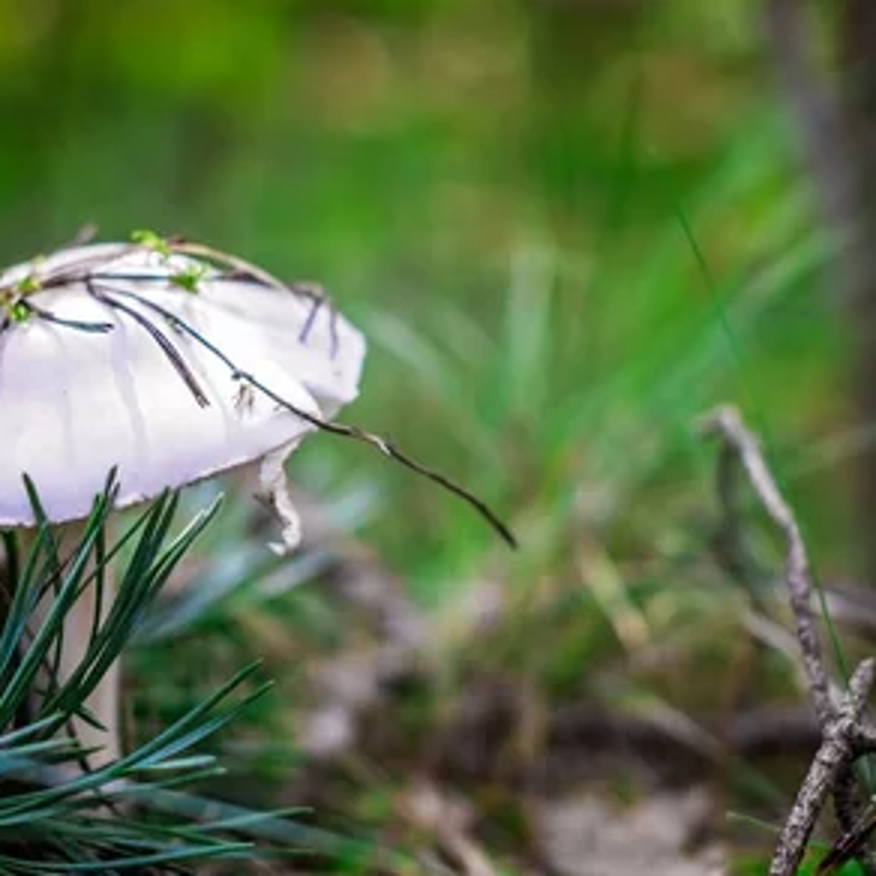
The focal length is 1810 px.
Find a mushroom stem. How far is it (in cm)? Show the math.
Position in the image: (79, 652)
Endpoints: (73, 523), (103, 766)
Size in the image = sqrt((103 - 73)**2 + (766 - 523)**2) = 245 px
Physical size ~ 4.3 cm
Depth = focal length * physical size / size in the image = 1810 * 4.3 / 245 = 31.8 cm
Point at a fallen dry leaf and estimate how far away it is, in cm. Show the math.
Position in the image: (634, 847)
Endpoints: (535, 829), (727, 862)
Size in the image = sqrt((727 - 535)**2 + (862 - 829)**2) = 195 px
Physical size ~ 4.1 cm
Depth = focal length * physical size / size in the image = 1810 * 4.1 / 195 = 38.1 cm
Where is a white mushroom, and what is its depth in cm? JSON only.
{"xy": [109, 397], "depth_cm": 27.6}
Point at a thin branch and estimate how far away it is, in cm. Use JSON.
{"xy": [805, 823], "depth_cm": 27.3}
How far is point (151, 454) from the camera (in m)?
0.271
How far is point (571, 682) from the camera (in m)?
0.445
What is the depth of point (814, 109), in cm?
46.8
